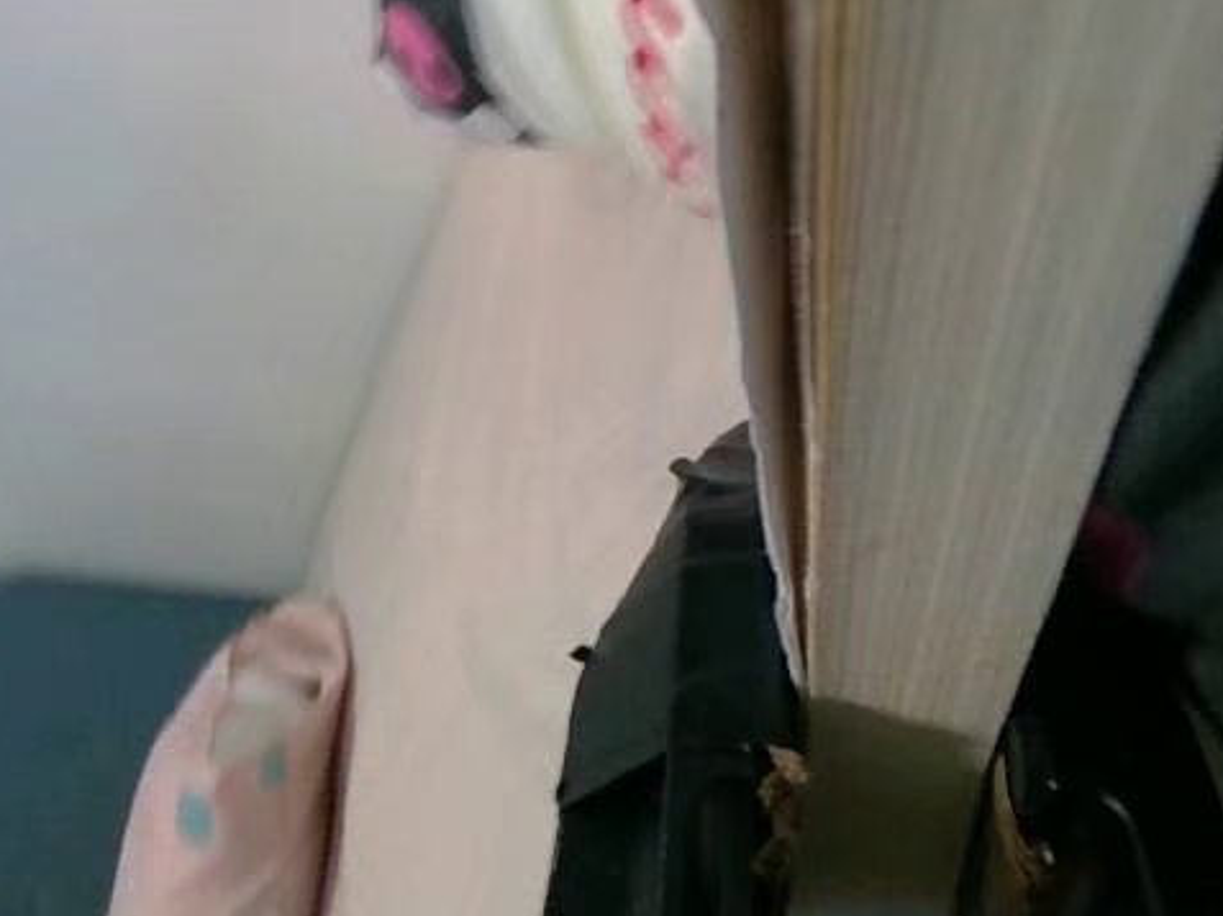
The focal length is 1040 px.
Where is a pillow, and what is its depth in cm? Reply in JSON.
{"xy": [221, 865], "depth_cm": 73.5}
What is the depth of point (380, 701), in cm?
69.8
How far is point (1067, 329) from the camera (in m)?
0.05
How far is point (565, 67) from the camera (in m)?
0.27
